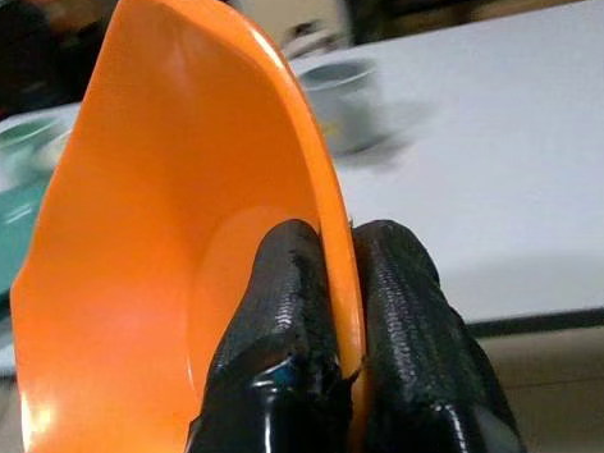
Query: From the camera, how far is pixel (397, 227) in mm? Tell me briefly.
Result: Around 84 mm.
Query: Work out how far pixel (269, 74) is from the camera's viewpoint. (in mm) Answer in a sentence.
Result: It's about 91 mm away.
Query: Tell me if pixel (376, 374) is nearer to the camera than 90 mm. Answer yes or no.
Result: yes
